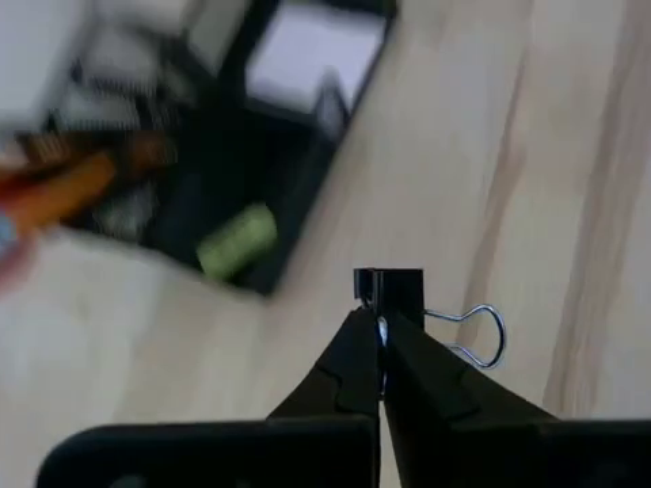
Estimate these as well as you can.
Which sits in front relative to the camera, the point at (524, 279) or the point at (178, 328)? The point at (524, 279)
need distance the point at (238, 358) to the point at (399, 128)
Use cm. About 16.6 cm
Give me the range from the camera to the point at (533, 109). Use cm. About 23.8 cm
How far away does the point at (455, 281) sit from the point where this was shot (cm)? About 23.2 cm
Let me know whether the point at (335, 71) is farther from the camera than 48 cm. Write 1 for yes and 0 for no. 0
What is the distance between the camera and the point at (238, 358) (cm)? About 25.9 cm
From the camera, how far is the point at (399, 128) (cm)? About 25.8 cm
